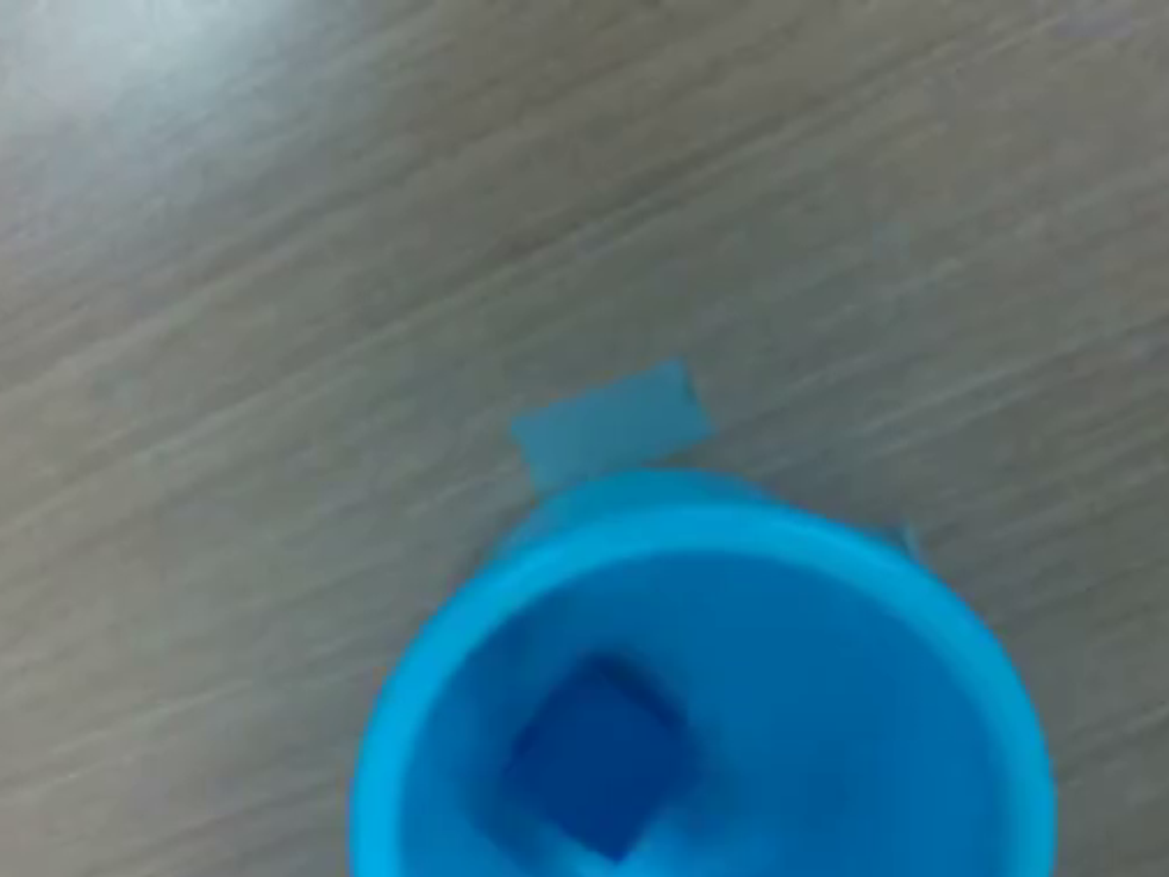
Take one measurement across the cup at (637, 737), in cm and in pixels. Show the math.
True size ≈ 9.6 cm
Edge pixels: (364, 737), (1042, 737)
Apparent size = 1042 - 364 = 678 px
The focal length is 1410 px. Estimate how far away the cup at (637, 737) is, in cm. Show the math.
Distance from the camera = focal length · true size / apparent size = 1410 · 9.6 / 678 = 20.0 cm
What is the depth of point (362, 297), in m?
0.26
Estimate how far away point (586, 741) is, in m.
0.24
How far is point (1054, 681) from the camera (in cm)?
27.3
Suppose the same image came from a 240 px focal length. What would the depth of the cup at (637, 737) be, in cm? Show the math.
Distance from the camera = focal length · true size / apparent size = 240 · 9.6 / 678 = 3.4 cm
